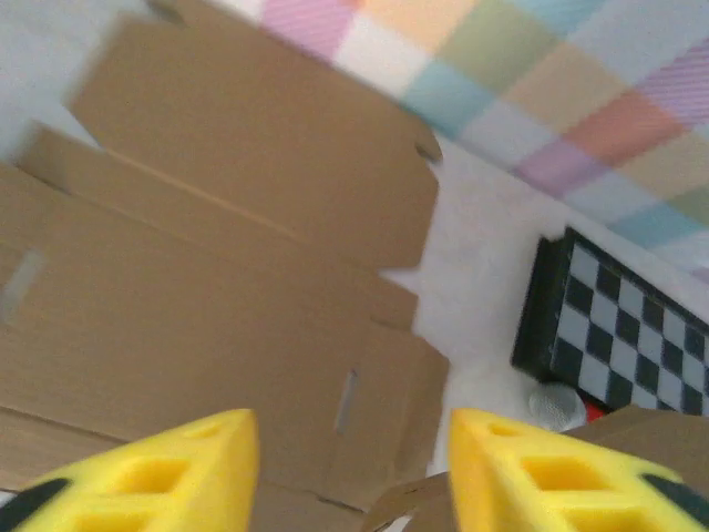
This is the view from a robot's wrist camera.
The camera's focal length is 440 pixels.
Input: At what distance from the camera does the checkerboard near (x=620, y=333) appear? Report lengths in centimeters. Roughly is fine. Write numbers in words.
Output: fifty centimetres
Input: Estimate depth: point (x=396, y=481). Report lengths in centimeters. Roughly is fine. Write numbers in words.
Output: thirty-nine centimetres
Input: Quick check: how far is point (x=655, y=33) from point (x=336, y=493)? Report lengths in centimeters. Roughly is fine. Write numbers in words.
Output: forty-eight centimetres
Input: In this image, which is closer: point (x=663, y=316) or point (x=378, y=402)?
Output: point (x=378, y=402)
Input: Point (x=130, y=487) is how far from the camera? Report lengths in centimeters. Roughly is fine. Write numbers in words.
Output: seven centimetres
Input: Estimate depth: point (x=253, y=51). Report lengths in centimeters. Roughly is fine. Write numbers in words.
Output: forty-five centimetres
Input: Does point (x=655, y=33) sit beyond the 20 centimetres mark from the camera? Reply YES or NO.
Output: YES
Input: Camera distance of point (x=336, y=493)? Report lengths in centimeters. Roughly is fine. Write numbers in words.
Output: thirty-seven centimetres
